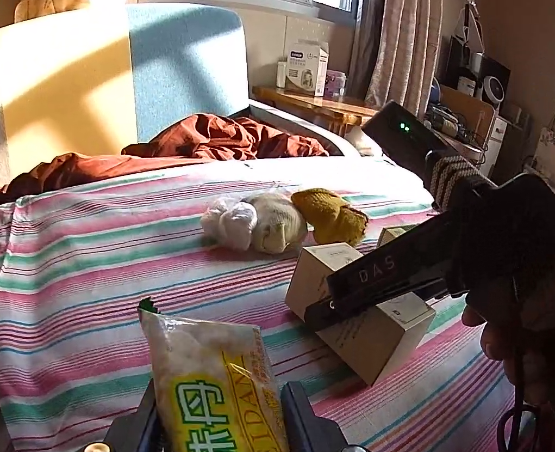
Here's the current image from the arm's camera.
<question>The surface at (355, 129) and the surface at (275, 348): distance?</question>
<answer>about 114.0cm</answer>
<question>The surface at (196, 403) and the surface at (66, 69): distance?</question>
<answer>about 97.4cm</answer>
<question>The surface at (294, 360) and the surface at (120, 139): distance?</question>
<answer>about 88.3cm</answer>
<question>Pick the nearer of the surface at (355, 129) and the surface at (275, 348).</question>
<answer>the surface at (275, 348)</answer>
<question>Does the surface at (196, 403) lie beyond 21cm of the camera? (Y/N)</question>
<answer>N</answer>
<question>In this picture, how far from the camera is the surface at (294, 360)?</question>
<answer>about 21.4cm</answer>
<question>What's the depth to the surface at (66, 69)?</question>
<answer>about 72.0cm</answer>
